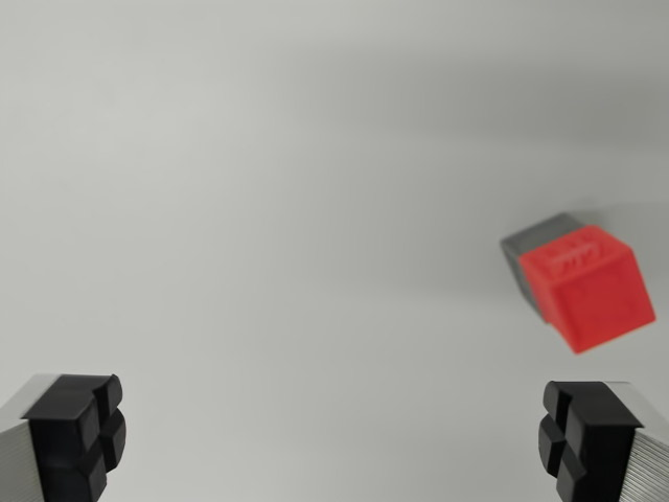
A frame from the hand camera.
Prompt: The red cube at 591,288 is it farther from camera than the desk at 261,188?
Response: No.

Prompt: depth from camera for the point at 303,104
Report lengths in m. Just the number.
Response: 0.39

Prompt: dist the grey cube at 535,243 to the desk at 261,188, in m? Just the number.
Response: 0.21

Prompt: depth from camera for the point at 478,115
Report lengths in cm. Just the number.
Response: 40

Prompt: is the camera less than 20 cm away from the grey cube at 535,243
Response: No.

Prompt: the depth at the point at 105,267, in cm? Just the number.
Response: 43

